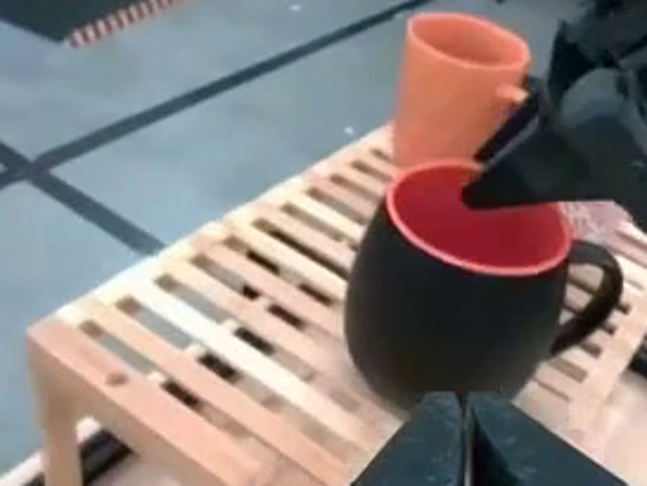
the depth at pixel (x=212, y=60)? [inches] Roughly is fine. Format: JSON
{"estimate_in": 123}
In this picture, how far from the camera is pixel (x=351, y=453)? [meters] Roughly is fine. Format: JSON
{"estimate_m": 0.38}
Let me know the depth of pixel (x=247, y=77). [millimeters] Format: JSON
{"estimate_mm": 3060}
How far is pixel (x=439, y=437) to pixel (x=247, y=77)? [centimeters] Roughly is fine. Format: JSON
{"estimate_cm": 306}
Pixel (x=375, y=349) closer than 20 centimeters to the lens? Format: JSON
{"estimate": false}
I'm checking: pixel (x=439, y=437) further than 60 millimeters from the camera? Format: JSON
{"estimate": true}
